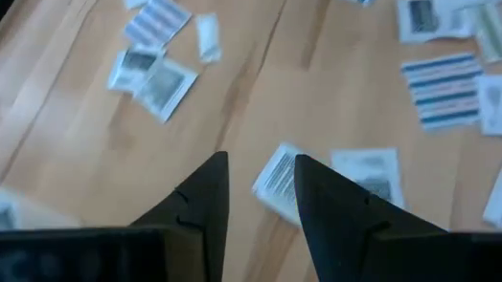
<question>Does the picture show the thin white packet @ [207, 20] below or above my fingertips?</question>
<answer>above</answer>
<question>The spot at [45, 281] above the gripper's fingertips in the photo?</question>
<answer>no</answer>
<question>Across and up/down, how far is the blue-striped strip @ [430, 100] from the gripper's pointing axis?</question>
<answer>15.0 cm right, then 2.2 cm down</answer>
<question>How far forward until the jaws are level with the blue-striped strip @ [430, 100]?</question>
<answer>14.7 cm</answer>
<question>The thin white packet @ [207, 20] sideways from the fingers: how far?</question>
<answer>4.2 cm left</answer>
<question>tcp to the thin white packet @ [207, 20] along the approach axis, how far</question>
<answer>24.9 cm</answer>
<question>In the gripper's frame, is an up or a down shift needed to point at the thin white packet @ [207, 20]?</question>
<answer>up</answer>
